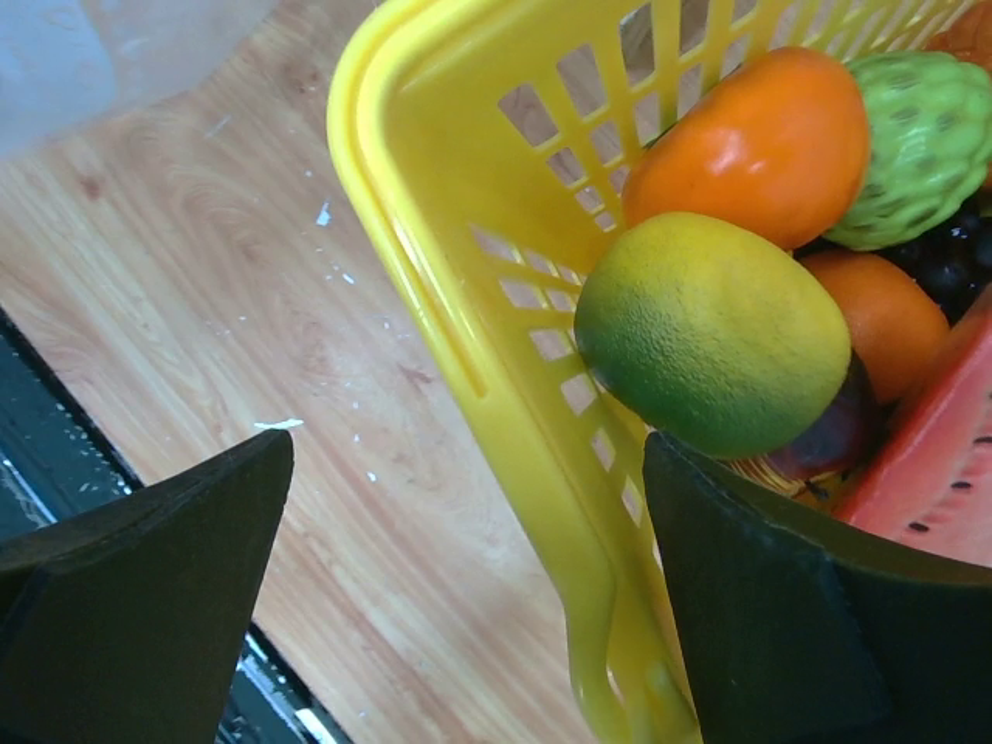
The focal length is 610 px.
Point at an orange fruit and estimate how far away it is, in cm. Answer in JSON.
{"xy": [896, 326], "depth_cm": 23.0}
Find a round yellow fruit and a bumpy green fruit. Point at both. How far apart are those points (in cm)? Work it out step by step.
Round yellow fruit: pixel (710, 334), depth ≈ 15.0 cm
Bumpy green fruit: pixel (927, 101), depth ≈ 20.3 cm
Difference across the image ≈ 12.5 cm
Depth difference = 20.3 - 15.0 = 5.3 cm
Total distance = sqrt(difference across the image^2 + depth difference^2) = sqrt(12.5^2 + 5.3^2) = 13.6 cm
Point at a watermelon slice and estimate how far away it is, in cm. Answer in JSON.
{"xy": [921, 496], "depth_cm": 18.9}
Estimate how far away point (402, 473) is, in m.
0.38
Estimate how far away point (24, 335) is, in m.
0.43
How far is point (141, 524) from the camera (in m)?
0.09
